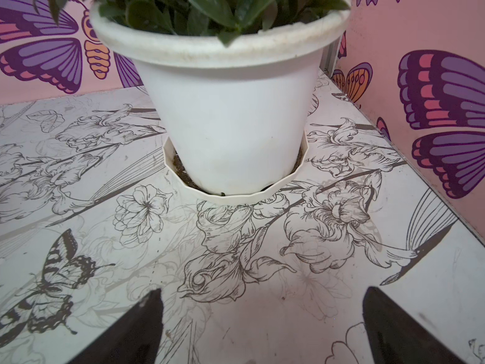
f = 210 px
side-to-side offset of the green plant at column 228, row 17 from fingertips
Answer: Left by 1.8 centimetres
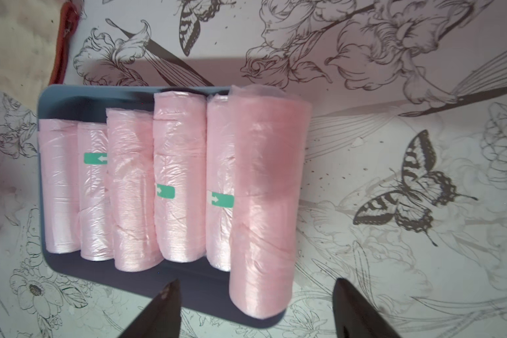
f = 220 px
side-to-side offset of the slate-blue storage box at column 59, row 101 from fingertips
Options: left by 21.4 centimetres | right by 21.4 centimetres
Answer: left by 21.4 centimetres
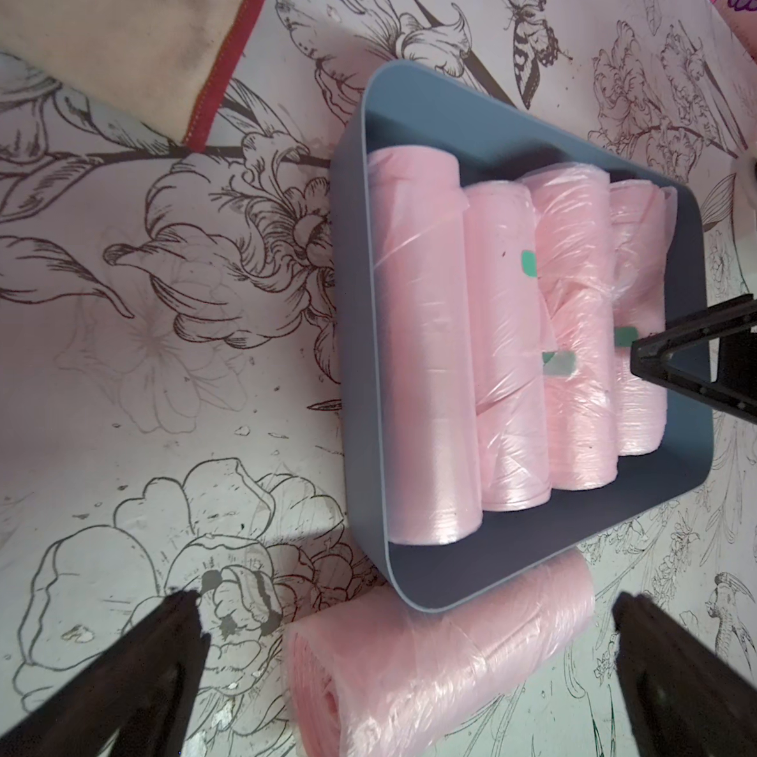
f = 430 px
side-to-side offset of the loose roll at column 436, row 656 from fingertips
Answer: Right by 0.8 centimetres
